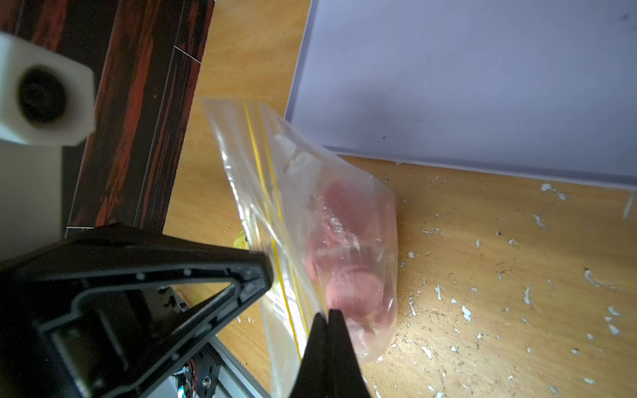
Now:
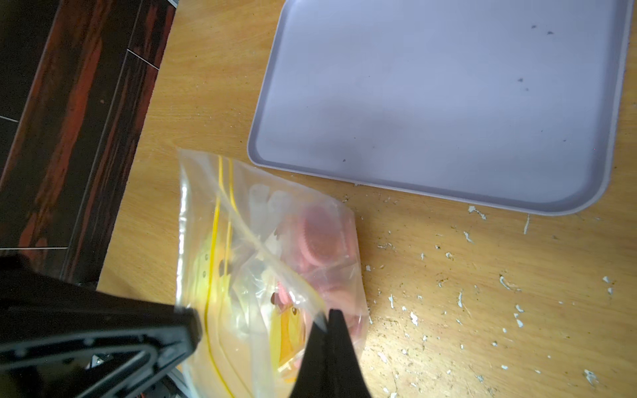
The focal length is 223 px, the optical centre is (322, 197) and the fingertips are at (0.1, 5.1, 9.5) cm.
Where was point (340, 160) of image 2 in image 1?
[379, 138]
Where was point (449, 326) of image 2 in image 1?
[512, 326]
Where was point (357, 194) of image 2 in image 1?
[398, 174]
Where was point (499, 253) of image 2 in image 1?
[585, 242]
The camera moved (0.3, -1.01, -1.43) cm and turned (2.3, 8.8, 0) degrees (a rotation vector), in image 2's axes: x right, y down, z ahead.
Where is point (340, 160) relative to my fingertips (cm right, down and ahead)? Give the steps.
In image 1: (379, 138)
Lens distortion: small, but non-square pixels can throw off triangulation
Estimated depth ≈ 27.8 cm
Right of the camera ≈ 2.3 cm
Down from the camera ≈ -4.3 cm
Offset = (right, down, depth) − fingertips = (2.3, -4.3, 27.8) − (0.1, 5.1, 9.5) = (2.2, -9.4, 18.3) cm
Between the fingers? no
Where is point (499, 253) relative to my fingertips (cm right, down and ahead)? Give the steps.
In image 1: (585, 242)
Lens distortion: small
Corrected for the turn = (585, 242) rotated by (-2.3, -8.8, 0) degrees = (517, 244)
Shift in x = 517 − 499 = 18 px
Pixels from centre = 517 − 322 = 195 px
Depth = (focal length × move right − pixels from centre × move ahead) ÷ shift = (223 × 0.3 − 195 × (-1.43)) ÷ 18 = (66.9 − (-278.85)) ÷ 18 = 345.75 ÷ 18 = 19.2 cm
Right of the camera ≈ 15.3 cm
Down from the camera ≈ 4.5 cm
Offset = (right, down, depth) − fingertips = (15.3, 4.5, 19.2) − (0.1, 5.1, 9.5) = (15.2, -0.6, 9.7) cm
Between the fingers? no
